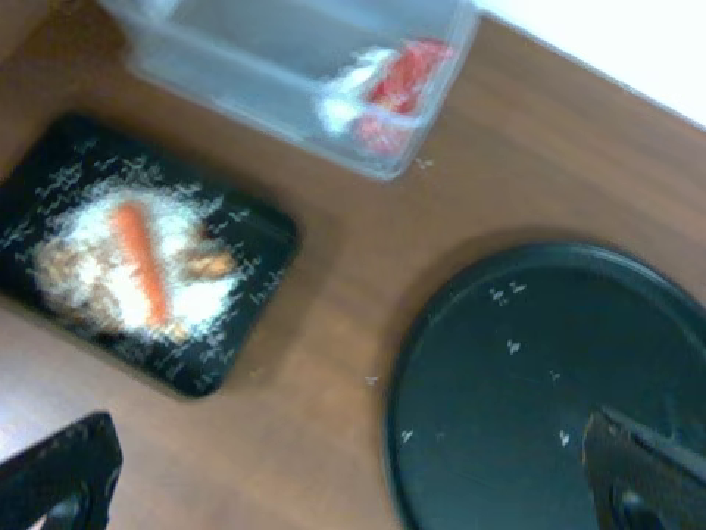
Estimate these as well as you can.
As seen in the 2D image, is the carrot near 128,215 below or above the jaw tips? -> above
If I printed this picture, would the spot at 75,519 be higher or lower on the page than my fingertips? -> lower
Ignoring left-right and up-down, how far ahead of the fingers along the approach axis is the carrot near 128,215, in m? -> 0.340
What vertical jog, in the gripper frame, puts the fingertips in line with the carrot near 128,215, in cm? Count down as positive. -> 7.8
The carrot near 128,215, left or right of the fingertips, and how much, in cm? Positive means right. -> -20.7
